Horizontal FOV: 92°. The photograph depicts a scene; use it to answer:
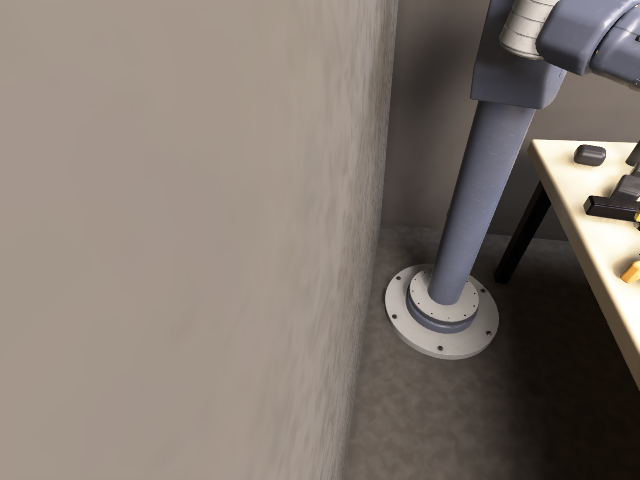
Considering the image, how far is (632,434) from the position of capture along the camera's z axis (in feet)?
3.77

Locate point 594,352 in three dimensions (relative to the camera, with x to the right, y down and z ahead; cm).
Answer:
(121.7, 49.9, 137.4)

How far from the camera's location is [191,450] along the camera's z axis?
12.4 cm

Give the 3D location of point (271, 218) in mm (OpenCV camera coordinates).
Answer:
(-28, -13, 180)

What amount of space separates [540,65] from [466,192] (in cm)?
42.6

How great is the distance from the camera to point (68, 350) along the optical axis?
0.07 metres

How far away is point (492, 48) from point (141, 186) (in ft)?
2.84

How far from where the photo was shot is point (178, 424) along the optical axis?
0.11 m

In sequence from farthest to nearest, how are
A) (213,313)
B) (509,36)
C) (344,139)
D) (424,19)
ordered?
(424,19), (509,36), (344,139), (213,313)

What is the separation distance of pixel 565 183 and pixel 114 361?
4.424ft

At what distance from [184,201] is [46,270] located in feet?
0.15

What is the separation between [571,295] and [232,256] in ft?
6.51

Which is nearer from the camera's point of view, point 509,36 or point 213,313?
point 213,313

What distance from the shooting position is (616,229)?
35.13 inches

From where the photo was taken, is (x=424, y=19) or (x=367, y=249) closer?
(x=367, y=249)

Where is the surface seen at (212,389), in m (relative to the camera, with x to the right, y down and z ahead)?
(-0.047, 0.065, 0.135)

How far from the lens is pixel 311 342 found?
32.7 cm

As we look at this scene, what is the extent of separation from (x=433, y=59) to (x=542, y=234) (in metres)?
1.23

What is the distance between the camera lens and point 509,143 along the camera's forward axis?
0.88 metres

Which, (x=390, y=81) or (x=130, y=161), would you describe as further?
(x=390, y=81)

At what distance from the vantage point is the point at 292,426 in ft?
0.93

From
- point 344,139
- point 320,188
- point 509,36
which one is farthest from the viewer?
point 509,36

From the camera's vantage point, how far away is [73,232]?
0.224ft
